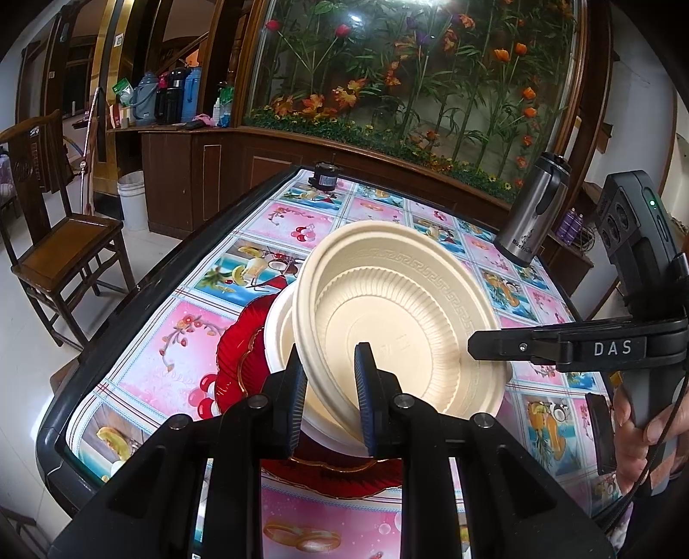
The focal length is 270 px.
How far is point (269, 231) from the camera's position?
1.367 feet

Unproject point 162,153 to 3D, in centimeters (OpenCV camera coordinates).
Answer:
(-98.5, -75.1, 118.9)

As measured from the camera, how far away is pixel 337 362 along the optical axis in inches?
6.06

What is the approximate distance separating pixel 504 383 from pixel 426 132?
141.7cm

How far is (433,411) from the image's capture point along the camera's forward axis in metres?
0.073

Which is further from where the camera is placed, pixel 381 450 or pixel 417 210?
pixel 417 210

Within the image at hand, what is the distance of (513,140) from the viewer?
109.0cm

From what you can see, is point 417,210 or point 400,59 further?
point 400,59

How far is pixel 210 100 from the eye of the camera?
3.771ft

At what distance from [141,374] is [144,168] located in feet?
5.473

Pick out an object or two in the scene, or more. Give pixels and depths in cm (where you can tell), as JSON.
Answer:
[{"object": "red plate", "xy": [234, 356], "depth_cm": 19.6}, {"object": "cream ribbed bowl", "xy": [400, 317], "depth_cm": 19.2}, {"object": "wooden chair", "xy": [56, 241]}, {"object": "steel flask", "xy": [534, 211], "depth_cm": 49.6}]

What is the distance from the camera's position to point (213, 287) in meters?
0.298

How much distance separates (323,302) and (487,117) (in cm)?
153.6

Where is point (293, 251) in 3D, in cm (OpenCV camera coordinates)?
(-5.5, -4.5, 38.9)

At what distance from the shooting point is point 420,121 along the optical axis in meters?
1.158

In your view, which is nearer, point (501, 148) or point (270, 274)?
point (270, 274)

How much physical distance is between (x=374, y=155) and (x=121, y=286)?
4.834 feet

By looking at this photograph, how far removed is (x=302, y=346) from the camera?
104mm
